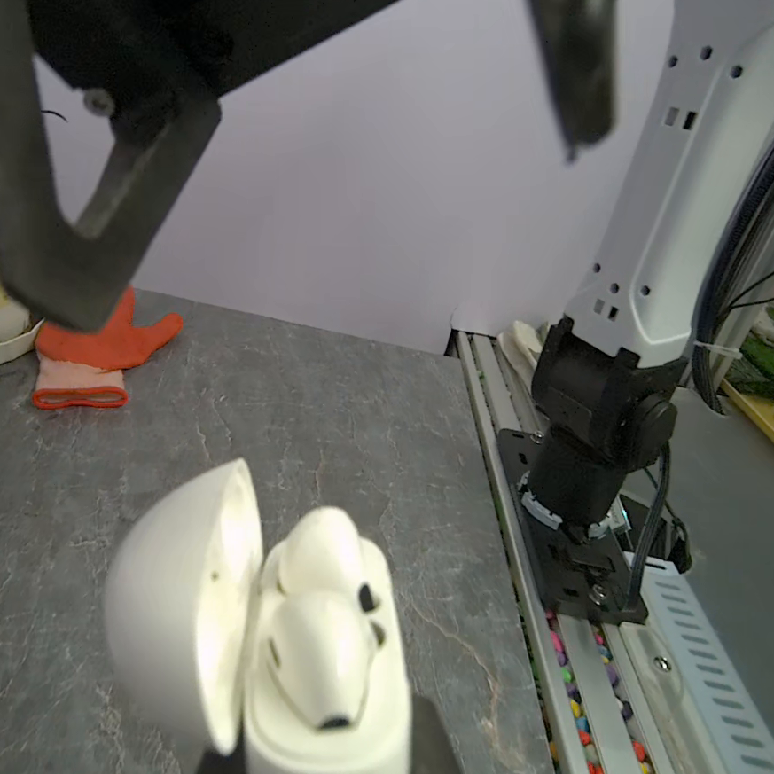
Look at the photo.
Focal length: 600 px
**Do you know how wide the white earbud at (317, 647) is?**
The white earbud at (317, 647): about 1.4 centimetres.

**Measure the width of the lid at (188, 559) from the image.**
Maybe 1.9 centimetres.

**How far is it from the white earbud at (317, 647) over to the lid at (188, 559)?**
Estimated: 2.0 centimetres.

